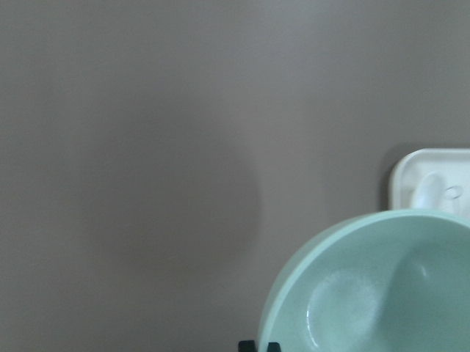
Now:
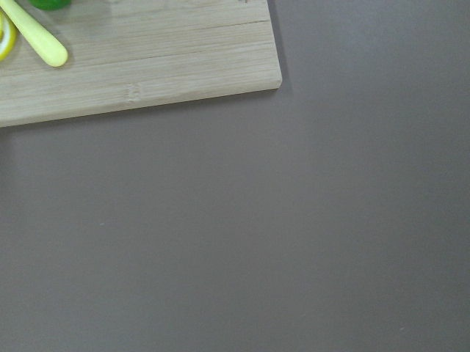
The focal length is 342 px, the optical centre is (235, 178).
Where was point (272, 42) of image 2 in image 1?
out of view
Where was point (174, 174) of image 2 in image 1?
out of view
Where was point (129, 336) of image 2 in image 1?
out of view
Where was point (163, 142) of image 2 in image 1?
out of view
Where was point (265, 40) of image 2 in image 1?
out of view
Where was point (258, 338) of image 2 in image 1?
out of view
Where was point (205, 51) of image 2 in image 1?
out of view
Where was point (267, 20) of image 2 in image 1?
out of view
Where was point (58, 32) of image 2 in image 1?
out of view
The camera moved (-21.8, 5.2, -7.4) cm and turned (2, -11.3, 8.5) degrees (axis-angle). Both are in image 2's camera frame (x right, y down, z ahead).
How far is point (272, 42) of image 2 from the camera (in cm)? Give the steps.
Match in image 1: out of view, so can't triangulate
Estimated depth ≈ 33.6 cm
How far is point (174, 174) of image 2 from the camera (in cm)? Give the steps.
Match in image 1: out of view, so can't triangulate
Estimated depth ≈ 33.2 cm
